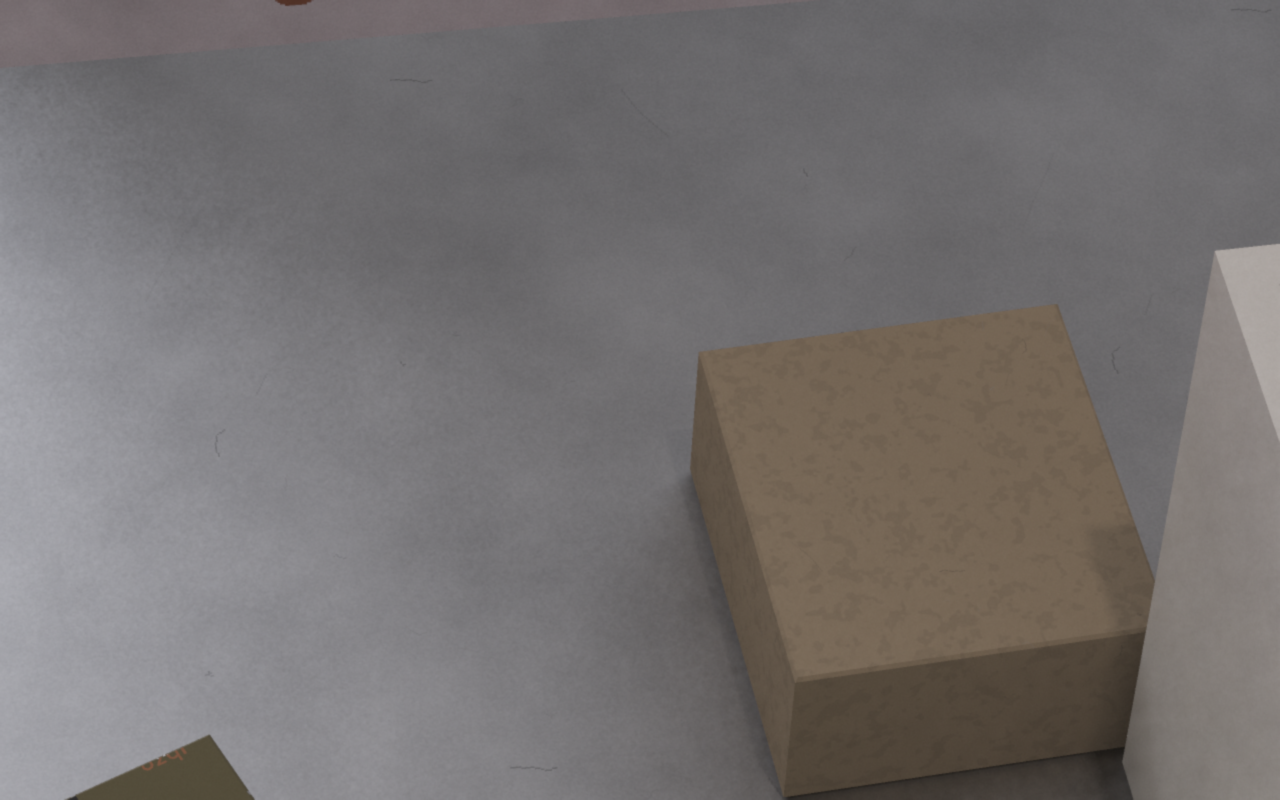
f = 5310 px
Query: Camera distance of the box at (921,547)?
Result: 117.5 centimetres
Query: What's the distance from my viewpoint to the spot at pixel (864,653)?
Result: 115.5 centimetres
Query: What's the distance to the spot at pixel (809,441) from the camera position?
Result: 119.4 centimetres
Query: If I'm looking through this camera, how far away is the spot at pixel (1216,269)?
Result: 106.4 centimetres
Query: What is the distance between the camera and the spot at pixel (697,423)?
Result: 122.5 centimetres
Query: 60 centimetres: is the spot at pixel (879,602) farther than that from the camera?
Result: yes
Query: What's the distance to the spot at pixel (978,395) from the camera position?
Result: 120.5 centimetres
